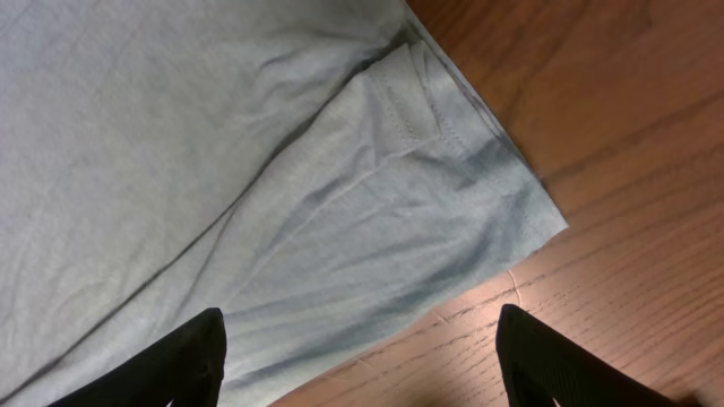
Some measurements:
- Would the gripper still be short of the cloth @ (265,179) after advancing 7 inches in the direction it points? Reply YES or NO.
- NO.
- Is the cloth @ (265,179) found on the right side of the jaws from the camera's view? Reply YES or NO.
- NO.
